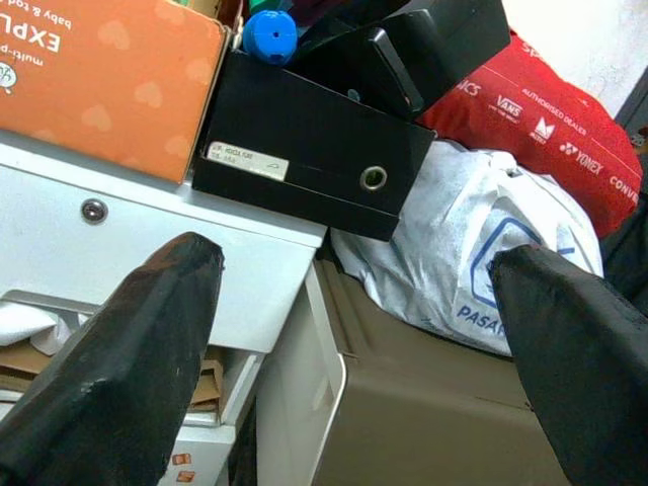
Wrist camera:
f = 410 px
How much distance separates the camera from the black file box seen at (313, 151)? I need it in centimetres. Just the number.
37.7
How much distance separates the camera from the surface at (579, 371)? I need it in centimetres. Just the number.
7.0
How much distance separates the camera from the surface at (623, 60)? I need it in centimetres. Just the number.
81.8
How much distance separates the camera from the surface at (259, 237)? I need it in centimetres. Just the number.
42.0
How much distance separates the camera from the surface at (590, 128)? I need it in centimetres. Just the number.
53.5
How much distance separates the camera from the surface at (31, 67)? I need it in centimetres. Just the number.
30.4
